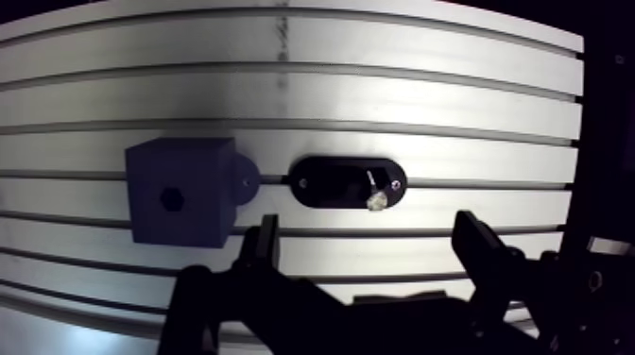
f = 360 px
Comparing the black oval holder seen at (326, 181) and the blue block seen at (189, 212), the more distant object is the black oval holder.
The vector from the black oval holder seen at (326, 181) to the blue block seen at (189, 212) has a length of 120 millimeters.
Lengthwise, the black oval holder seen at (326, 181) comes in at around 109 millimeters.
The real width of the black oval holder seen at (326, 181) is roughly 45 millimeters.
